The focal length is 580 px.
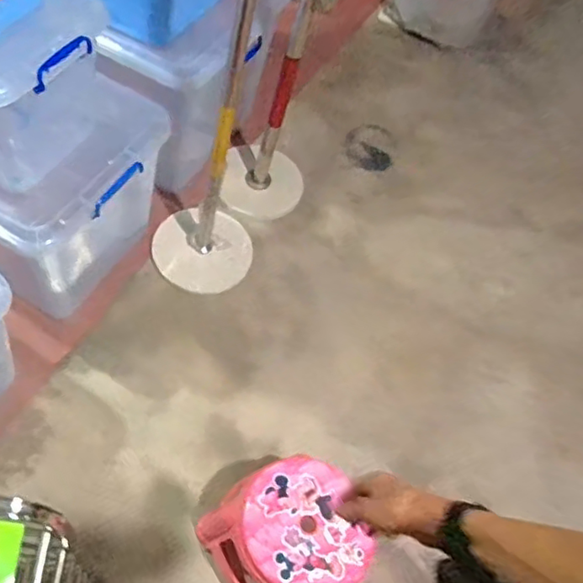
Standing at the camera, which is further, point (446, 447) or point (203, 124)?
point (446, 447)

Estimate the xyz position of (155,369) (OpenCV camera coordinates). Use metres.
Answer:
(-0.383, 0.218, 1.562)

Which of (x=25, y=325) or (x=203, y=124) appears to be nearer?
(x=25, y=325)

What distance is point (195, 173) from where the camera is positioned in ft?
5.543

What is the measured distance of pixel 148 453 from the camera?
140.5cm

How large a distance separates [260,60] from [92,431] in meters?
1.158

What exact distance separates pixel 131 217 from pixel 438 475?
113.0 centimetres

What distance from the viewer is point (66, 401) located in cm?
140.4

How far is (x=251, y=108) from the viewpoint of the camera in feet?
6.085

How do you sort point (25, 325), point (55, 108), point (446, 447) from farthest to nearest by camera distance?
1. point (446, 447)
2. point (25, 325)
3. point (55, 108)

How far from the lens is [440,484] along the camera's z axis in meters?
1.731

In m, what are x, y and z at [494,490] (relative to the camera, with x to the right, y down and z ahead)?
(0.554, 0.570, 1.780)

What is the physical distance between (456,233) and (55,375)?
4.335 feet

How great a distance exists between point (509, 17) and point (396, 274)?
1.226m

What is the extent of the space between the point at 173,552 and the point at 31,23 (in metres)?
1.155

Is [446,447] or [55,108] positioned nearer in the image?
[55,108]

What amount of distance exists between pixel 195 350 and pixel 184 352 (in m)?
0.034

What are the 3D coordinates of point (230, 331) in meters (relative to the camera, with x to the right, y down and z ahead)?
(-0.191, 0.118, 1.707)

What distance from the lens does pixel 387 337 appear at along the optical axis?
74.32 inches

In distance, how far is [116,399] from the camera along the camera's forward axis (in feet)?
4.717

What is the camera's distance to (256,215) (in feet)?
6.056

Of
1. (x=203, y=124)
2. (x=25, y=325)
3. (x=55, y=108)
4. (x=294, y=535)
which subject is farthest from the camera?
(x=203, y=124)

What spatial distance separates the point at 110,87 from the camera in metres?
1.302
